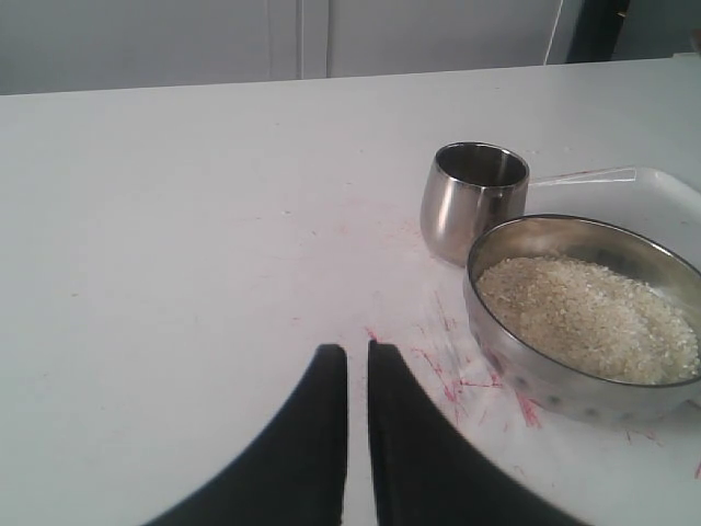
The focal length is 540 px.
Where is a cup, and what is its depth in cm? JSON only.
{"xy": [472, 203], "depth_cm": 42.7}
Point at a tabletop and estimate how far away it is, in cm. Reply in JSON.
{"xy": [163, 219], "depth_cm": 50.5}
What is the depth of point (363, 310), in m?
0.420
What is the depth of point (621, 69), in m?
0.887
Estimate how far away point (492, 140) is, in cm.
66.6
